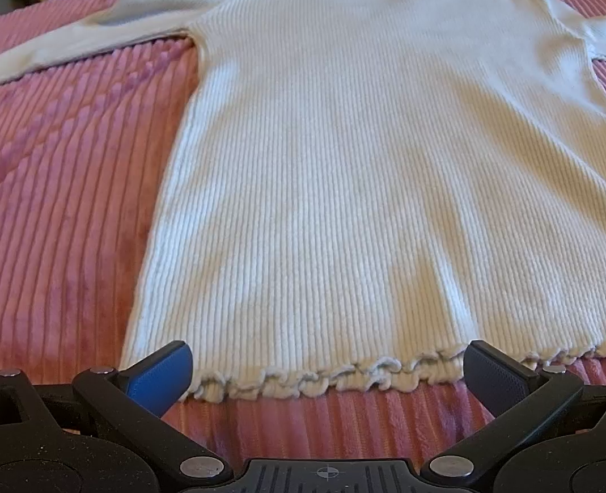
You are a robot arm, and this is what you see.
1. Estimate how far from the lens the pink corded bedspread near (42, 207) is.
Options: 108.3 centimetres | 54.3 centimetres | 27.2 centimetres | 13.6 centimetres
27.2 centimetres
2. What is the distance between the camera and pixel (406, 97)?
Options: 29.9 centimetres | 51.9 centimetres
29.9 centimetres
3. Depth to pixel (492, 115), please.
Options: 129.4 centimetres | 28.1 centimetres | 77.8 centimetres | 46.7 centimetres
28.1 centimetres
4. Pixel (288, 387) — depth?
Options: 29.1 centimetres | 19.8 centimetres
19.8 centimetres
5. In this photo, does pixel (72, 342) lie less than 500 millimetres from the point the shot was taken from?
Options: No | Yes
Yes
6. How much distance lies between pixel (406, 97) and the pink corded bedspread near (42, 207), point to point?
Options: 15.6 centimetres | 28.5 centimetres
28.5 centimetres
